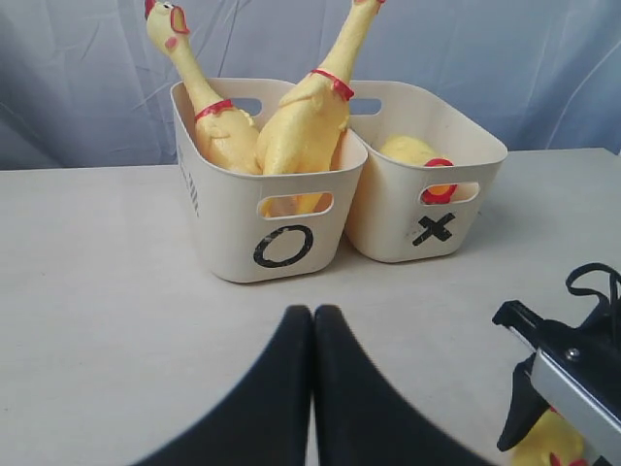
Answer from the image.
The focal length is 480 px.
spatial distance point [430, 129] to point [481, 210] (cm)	14.8
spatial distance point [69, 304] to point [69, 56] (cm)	43.7
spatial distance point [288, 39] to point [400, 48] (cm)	20.7
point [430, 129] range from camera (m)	0.684
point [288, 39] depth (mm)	786
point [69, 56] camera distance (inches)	28.7
